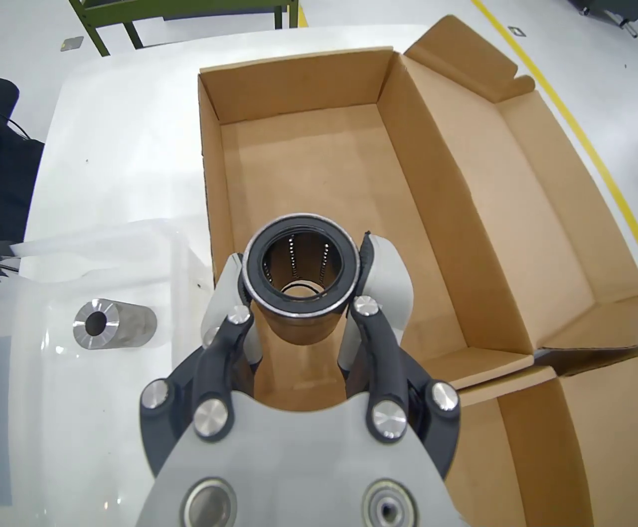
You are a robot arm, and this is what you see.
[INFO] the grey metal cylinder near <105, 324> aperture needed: 4 centimetres.
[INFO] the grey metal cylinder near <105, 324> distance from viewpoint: 18 centimetres.
